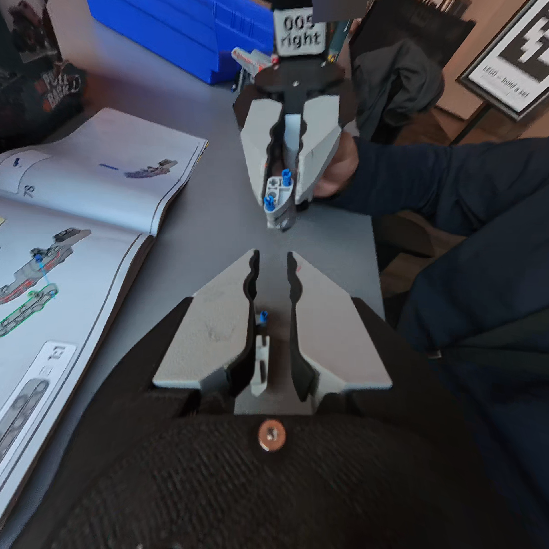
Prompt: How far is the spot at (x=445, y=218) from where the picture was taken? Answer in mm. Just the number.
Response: 344

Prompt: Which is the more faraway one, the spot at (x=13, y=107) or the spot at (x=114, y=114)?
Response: spot at (x=114, y=114)

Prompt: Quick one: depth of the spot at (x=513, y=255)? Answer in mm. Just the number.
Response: 235

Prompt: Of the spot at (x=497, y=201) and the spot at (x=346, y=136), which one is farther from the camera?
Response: spot at (x=497, y=201)

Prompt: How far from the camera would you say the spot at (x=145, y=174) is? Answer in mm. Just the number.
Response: 241

